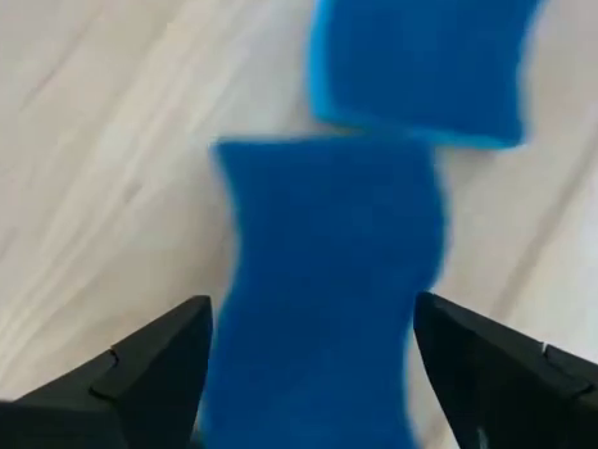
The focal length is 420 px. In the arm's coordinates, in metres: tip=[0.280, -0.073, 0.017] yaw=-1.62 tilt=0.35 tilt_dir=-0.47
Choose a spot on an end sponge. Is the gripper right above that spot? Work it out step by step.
End sponge: pixel (327, 295)
Going straight down, the gripper lands at: (298, 296)
Gap right in the picture ≈ 0.009 m
Gap up in the picture ≈ 0.000 m
Picture right, in the arm's axes = (cos(yaw), sin(yaw)) = (cos(-1.62), sin(-1.62)) = (-0.049, -0.999)
Picture up, in the arm's axes = (-sin(yaw), cos(yaw)) = (0.999, -0.049)
Move = gap right · picture right + gap up · picture up = 0.009 · (-0.049, -0.999) + 0.000 · (0.999, -0.049) = (0.000, -0.009) m
New position = tip + move = (0.280, -0.073) + (0.000, -0.009) = (0.280, -0.082) m
Length of the move = √(0.000² + (-0.009)²) = 0.009 m
Lined up (within 0.02 m)? 0.009 < 0.02, so yes
